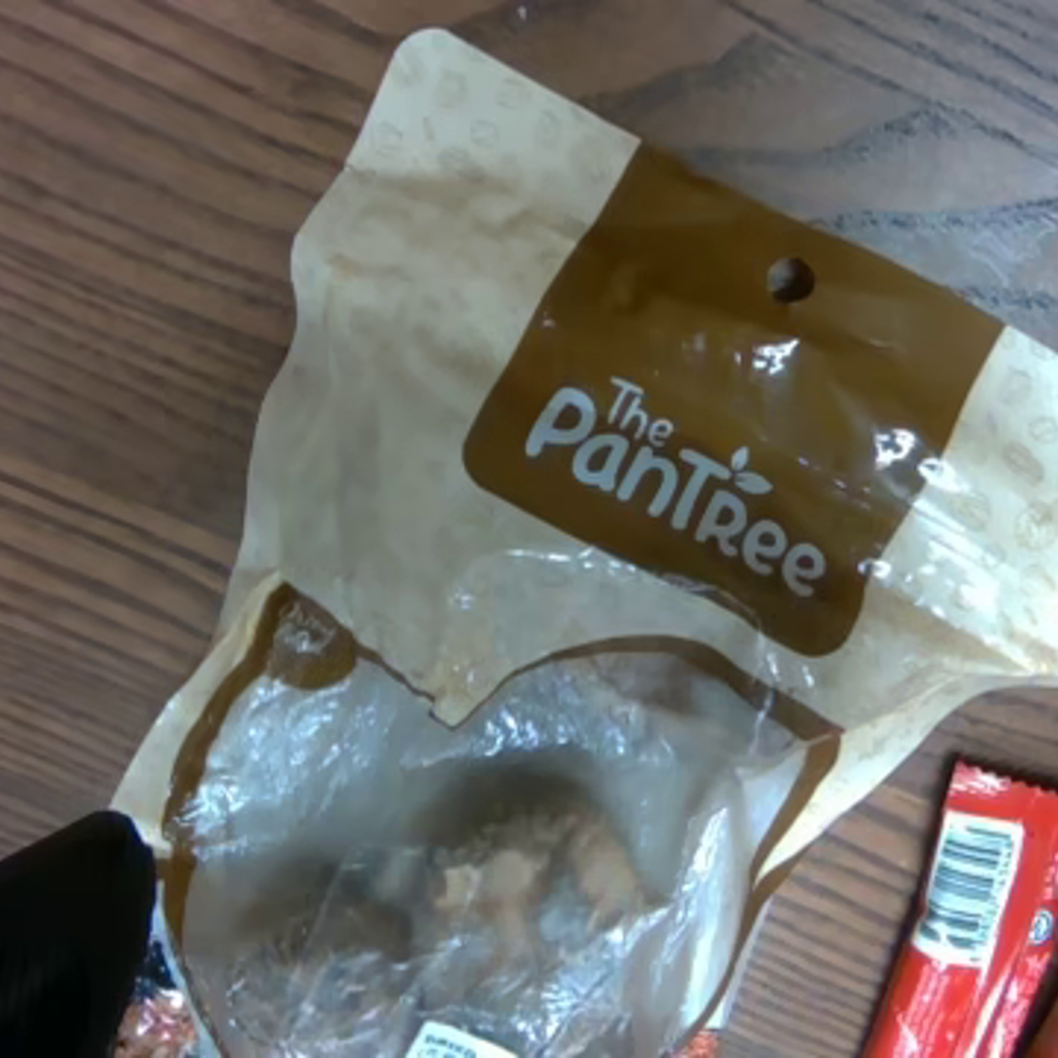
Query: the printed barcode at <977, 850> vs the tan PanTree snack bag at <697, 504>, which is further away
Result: The printed barcode.
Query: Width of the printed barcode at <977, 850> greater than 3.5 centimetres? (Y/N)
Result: N.
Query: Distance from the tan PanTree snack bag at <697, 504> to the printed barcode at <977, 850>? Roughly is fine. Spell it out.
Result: Ten centimetres.
